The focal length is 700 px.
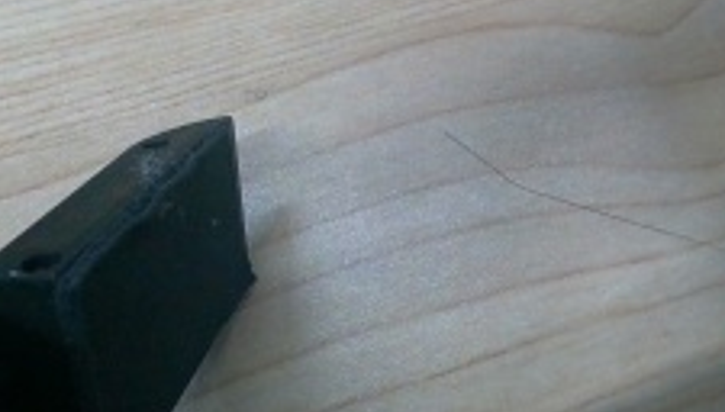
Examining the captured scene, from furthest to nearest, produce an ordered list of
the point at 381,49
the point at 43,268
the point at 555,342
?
the point at 381,49 → the point at 555,342 → the point at 43,268

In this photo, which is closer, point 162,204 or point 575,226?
point 162,204

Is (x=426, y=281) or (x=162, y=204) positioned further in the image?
(x=426, y=281)

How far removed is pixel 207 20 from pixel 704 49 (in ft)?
0.273

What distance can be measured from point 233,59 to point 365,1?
0.079ft

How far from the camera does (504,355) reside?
0.094 m

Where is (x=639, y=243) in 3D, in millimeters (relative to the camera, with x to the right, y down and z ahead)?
(40, 6, 97)

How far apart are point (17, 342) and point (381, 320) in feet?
0.150

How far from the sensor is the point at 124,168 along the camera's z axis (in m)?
0.080

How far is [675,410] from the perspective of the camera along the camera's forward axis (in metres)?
0.088

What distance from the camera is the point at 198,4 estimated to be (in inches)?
4.81

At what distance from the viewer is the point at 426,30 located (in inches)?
4.51

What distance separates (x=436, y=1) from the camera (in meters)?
0.116

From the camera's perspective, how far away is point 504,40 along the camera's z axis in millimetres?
112

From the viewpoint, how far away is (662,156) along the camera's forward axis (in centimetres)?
10.1

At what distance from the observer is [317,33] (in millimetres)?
117

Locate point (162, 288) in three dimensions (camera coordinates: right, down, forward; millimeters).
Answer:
(-20, 8, 75)

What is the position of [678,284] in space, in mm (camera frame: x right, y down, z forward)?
(44, 11, 94)

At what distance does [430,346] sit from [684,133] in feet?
0.165

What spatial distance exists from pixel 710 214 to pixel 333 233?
0.181ft

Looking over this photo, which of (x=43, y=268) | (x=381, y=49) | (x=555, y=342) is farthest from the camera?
(x=381, y=49)
